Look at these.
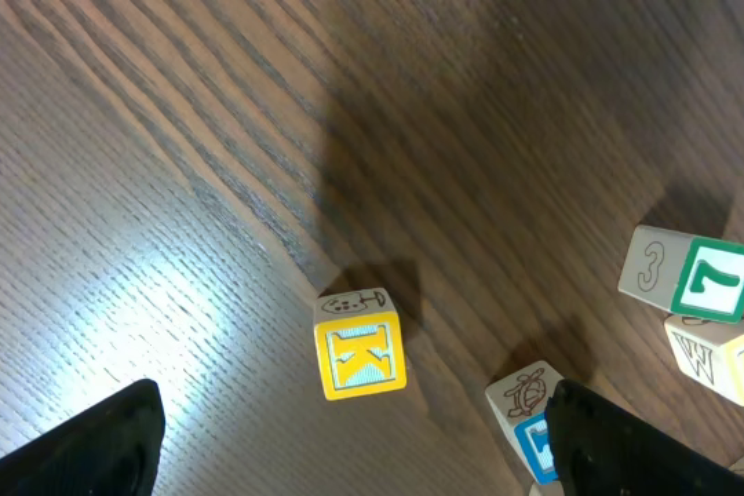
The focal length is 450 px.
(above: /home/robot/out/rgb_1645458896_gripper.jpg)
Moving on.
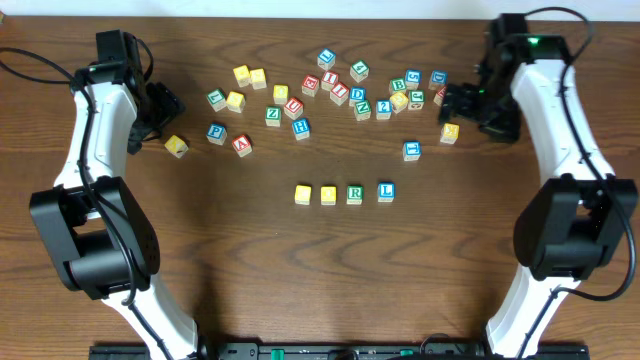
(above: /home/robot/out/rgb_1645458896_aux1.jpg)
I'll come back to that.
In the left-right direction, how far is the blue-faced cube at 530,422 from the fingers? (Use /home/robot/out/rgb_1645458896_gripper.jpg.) 2.7 inches right
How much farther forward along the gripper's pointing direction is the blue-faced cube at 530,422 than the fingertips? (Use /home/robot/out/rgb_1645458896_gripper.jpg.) About 2.1 inches
